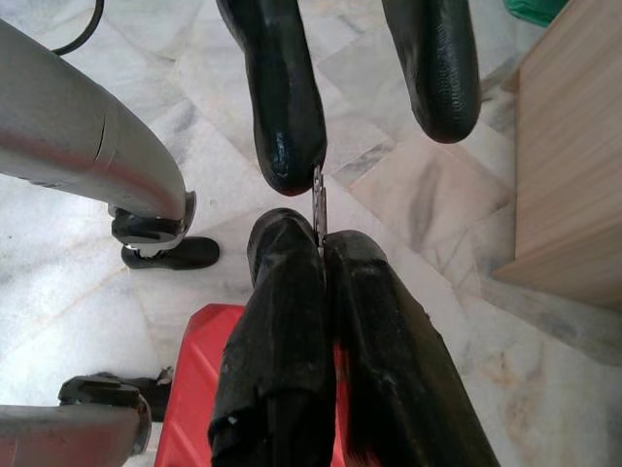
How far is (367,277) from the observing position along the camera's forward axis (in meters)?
0.069

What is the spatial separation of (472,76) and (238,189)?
793 millimetres

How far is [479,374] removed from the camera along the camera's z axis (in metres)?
0.811

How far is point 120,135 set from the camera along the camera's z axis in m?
0.330

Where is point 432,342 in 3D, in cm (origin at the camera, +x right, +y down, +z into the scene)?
(1.9, 1.8, 6.1)

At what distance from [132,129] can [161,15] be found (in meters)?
0.857

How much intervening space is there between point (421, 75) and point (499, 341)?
871 millimetres

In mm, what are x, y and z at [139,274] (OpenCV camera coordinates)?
(-336, 90, 772)

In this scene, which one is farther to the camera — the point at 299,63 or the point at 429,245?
the point at 429,245

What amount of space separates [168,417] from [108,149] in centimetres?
23.2

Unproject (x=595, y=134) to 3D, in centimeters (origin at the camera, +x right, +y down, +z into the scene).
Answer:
(48.4, -16.1, 67.0)

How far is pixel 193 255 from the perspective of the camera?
77.4cm

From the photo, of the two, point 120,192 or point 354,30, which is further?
point 354,30

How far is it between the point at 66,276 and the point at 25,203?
0.186 metres

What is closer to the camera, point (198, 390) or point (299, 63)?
point (299, 63)

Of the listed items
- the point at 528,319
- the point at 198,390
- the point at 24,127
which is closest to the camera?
the point at 24,127

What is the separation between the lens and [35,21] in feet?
3.201

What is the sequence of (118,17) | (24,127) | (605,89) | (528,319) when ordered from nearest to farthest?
1. (24,127)
2. (605,89)
3. (528,319)
4. (118,17)

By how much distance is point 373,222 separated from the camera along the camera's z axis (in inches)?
34.94

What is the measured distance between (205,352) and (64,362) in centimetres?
50.0

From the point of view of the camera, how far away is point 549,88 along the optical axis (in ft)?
2.807

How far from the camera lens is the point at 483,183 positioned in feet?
3.122

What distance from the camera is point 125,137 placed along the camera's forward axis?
1.102 ft
